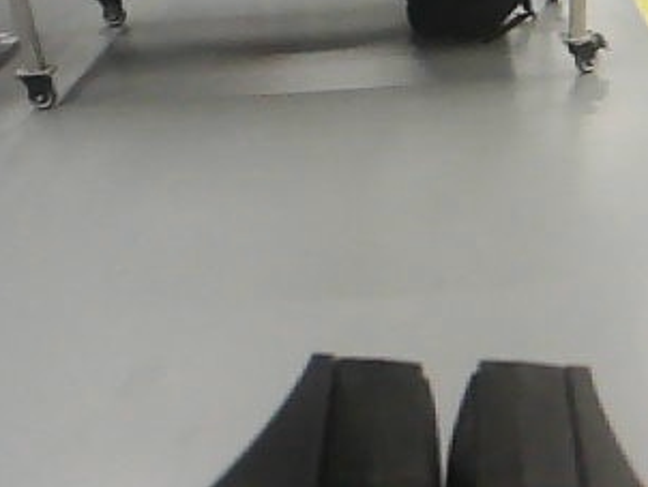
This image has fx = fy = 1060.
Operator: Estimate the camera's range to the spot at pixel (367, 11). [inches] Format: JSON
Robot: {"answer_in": 131.6}
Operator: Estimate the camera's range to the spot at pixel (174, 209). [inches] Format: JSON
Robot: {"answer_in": 89.0}
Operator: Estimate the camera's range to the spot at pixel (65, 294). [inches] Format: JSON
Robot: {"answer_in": 79.0}
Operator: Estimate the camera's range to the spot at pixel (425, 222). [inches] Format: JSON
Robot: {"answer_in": 81.5}
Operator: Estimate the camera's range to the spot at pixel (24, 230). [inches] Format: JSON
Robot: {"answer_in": 88.7}
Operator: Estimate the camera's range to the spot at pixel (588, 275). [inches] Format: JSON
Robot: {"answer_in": 72.1}
